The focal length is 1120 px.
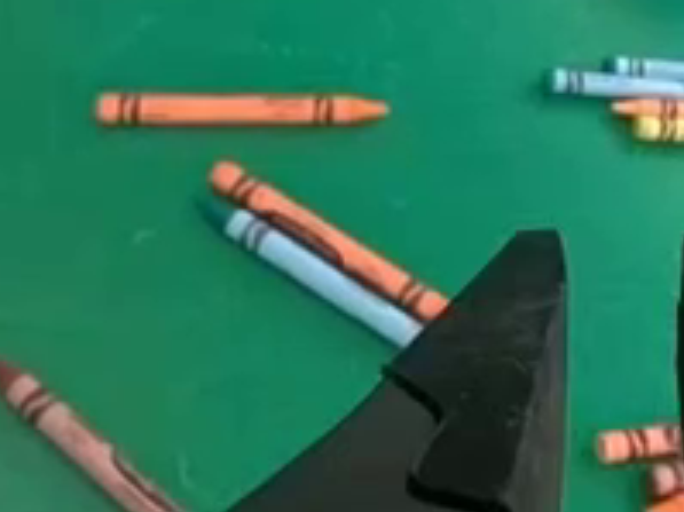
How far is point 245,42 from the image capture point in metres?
0.39

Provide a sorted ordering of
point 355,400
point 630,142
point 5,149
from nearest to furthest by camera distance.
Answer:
point 355,400
point 5,149
point 630,142

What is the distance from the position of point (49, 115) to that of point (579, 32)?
0.630ft

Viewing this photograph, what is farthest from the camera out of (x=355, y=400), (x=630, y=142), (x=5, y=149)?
(x=630, y=142)

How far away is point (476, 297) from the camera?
90mm

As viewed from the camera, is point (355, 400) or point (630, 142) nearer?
point (355, 400)

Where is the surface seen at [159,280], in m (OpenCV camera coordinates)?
(-0.051, 0.006, 0.339)

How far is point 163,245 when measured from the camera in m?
0.34

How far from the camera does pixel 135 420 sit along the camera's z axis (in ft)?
1.04

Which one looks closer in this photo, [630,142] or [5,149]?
[5,149]

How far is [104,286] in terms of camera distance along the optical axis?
33.5 centimetres

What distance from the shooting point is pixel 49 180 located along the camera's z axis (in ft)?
1.15

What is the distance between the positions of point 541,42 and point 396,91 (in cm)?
6.4

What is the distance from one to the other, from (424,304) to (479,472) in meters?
0.28

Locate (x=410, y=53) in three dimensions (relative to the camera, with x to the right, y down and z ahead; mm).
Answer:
(25, -73, 398)

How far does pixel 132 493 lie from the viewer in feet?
0.99

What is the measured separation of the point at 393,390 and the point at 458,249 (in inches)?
11.30

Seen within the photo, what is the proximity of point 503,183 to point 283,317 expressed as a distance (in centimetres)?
8.9

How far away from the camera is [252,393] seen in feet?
1.07

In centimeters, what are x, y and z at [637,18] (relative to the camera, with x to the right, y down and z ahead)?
(11.7, -9.4, 42.7)

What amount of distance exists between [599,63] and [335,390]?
0.17 m

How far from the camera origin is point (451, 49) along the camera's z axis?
402mm
